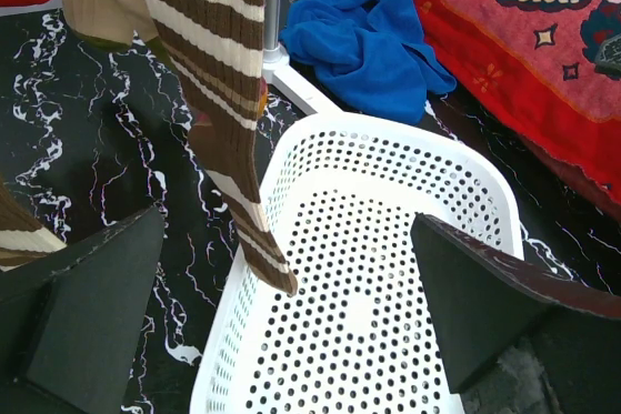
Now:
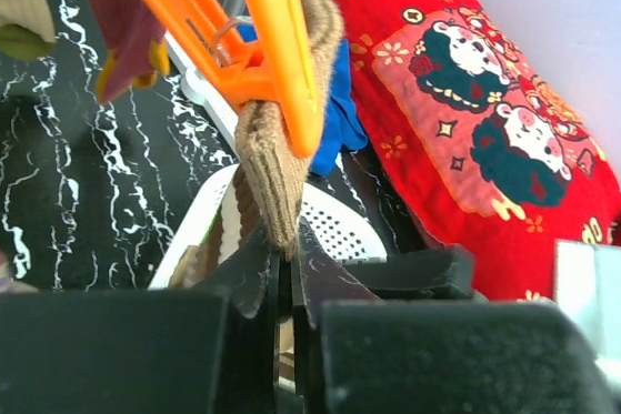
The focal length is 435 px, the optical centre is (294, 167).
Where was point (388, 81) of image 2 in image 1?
[462, 10]
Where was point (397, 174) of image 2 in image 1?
[500, 106]
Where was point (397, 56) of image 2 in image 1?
out of view
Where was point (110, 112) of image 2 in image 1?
[184, 106]
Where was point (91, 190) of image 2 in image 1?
[177, 178]
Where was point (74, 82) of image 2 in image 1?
[148, 87]
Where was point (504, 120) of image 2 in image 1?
[619, 6]
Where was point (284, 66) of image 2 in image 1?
moved
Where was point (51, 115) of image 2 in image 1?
[131, 119]
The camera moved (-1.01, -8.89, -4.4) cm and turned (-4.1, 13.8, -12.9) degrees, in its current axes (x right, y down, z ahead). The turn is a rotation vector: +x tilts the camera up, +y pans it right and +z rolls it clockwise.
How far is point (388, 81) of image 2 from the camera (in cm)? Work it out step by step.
Match in image 1: (462, 10)
Lens distortion: small
Without the rotation = (462, 10) rotated by (4.1, -13.8, 12.9) degrees = (385, 15)
Parallax in y = 15 - 81 = -66 px
Pixels from centre = 15 - 167 = -152 px
Depth = (focal length * move down - pixels from centre * move ahead) / parallax = (435 * (-8.89) - (-152) * (-4.4)) / (-66) = (-3867.15 - 668.8) / (-66) = -4535.95 / (-66) = 68.7 cm
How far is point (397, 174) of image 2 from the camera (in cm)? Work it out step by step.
Match in image 1: (500, 106)
Lens distortion: small
Without the rotation = (500, 106) rotated by (4.1, -13.8, 12.9) degrees = (396, 113)
Parallax in y = 113 - 174 = -61 px
Pixels from centre = 113 - 167 = -54 px
Depth = (focal length * move down - pixels from centre * move ahead) / parallax = (435 * (-8.89) - (-54) * (-4.4)) / (-61) = (-3867.15 - 237.6) / (-61) = -4104.75 / (-61) = 67.3 cm
